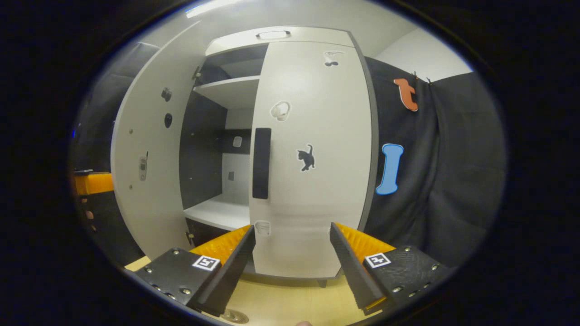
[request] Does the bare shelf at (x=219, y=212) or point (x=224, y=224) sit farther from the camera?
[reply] bare shelf at (x=219, y=212)
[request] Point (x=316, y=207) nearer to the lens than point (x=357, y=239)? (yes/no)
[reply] no
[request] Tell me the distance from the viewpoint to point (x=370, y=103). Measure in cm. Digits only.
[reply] 25.4
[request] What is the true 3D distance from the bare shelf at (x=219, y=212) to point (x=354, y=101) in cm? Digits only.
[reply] 50.6
